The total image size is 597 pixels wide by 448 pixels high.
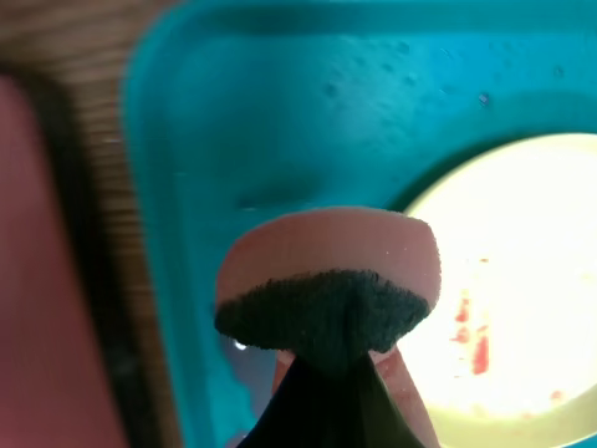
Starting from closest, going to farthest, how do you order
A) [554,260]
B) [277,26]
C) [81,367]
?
1. [277,26]
2. [554,260]
3. [81,367]

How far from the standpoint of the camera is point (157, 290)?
0.204 metres

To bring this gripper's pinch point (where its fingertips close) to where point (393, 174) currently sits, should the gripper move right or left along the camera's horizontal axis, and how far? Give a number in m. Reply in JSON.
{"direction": "right", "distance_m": 0.040}

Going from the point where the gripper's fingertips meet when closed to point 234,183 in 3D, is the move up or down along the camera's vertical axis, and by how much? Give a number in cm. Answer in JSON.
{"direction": "up", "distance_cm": 5.3}

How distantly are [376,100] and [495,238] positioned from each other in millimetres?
93

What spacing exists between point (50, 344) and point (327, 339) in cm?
20.5

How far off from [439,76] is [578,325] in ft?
0.525

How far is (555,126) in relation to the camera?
0.607 ft

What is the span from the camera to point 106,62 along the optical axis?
18.3 cm

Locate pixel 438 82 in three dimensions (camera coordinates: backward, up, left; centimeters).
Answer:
(-18.0, 6.5, -6.4)

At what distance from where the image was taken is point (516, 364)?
0.224m

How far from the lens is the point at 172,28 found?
16.4 cm

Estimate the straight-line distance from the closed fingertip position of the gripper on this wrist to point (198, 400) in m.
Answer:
0.164

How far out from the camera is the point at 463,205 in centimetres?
19.3

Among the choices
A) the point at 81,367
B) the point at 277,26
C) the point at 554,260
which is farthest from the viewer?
the point at 81,367

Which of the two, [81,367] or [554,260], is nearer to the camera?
[554,260]

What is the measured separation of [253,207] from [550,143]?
147mm

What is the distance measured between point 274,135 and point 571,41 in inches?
5.61

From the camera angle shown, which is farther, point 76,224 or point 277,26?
point 76,224

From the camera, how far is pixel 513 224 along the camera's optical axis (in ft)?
0.647

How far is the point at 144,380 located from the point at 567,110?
0.263 m

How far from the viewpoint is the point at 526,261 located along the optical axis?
0.666ft

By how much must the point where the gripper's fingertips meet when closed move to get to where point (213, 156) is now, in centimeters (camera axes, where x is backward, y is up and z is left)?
(-9.7, 6.5, 4.6)

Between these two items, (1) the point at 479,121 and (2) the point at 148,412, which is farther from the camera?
(2) the point at 148,412

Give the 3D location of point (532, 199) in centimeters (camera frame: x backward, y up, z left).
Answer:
(-19.3, 1.2, -11.8)

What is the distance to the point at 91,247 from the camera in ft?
0.682

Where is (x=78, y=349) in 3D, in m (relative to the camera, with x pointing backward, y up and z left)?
(-0.225, -0.067, 0.117)
